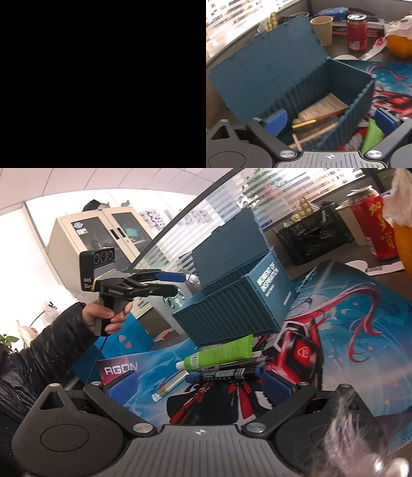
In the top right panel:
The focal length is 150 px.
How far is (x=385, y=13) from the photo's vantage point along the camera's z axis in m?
0.537

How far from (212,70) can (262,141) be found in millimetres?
174

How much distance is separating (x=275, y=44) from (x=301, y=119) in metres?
0.144

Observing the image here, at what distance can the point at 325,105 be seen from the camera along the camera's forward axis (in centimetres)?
30.2

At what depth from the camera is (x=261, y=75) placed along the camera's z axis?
0.232 meters

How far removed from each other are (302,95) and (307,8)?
22.63 inches

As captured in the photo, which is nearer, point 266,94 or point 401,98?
point 266,94

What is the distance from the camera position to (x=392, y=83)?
1.114ft

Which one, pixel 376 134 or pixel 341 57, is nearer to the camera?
pixel 376 134

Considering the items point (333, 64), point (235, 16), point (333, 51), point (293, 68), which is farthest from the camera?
point (333, 51)

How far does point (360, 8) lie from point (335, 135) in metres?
0.591

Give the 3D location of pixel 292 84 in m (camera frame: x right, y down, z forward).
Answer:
(-0.029, 0.001, 0.263)

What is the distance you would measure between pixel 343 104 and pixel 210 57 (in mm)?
376

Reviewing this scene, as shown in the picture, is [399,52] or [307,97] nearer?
[307,97]

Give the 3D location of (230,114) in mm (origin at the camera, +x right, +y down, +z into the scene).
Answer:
(-222, 88, 374)

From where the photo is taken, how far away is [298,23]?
26.4 cm

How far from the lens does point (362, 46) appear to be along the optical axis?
1.450 ft

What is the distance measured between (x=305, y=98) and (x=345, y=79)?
89 millimetres

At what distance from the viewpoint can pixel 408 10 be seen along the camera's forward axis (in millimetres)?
467

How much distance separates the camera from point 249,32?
44.7cm

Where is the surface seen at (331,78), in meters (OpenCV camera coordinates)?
(0.049, -0.011, 0.327)

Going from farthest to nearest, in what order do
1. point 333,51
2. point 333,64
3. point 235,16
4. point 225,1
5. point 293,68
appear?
1. point 333,51
2. point 235,16
3. point 225,1
4. point 333,64
5. point 293,68

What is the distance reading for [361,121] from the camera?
0.288 m
